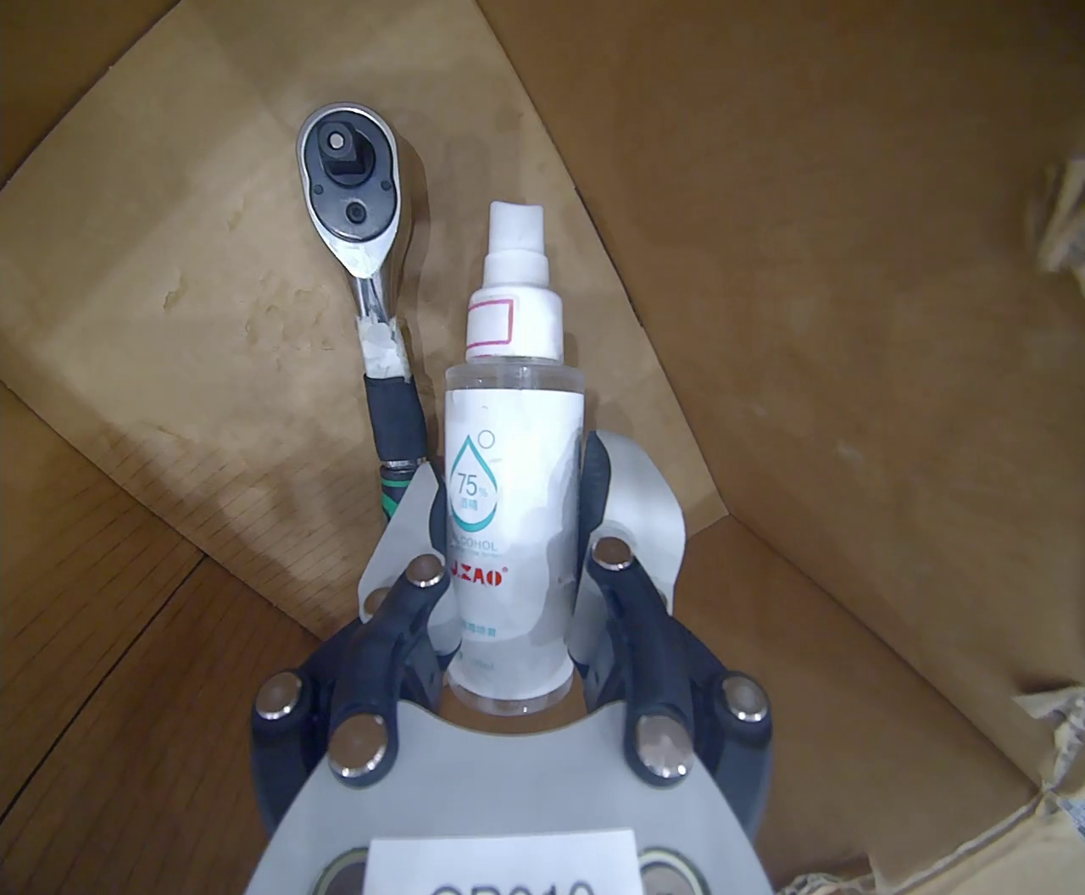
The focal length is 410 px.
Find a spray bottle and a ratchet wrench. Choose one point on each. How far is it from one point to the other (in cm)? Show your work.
Spray bottle: at (513, 408), depth ~ 10.9 cm
Ratchet wrench: at (351, 191), depth ~ 12.0 cm
Gap in the image plane ~ 8.2 cm
Depth gap = 12.0 - 10.9 = 1.1 cm
Straight-line distance = sqrt(gap in the image plane**2 + depth gap**2) = sqrt(8.2**2 + 1.1**2) = 8.3 cm
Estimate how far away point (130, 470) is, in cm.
16.1
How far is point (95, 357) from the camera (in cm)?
14.6
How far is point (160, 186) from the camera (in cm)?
13.1
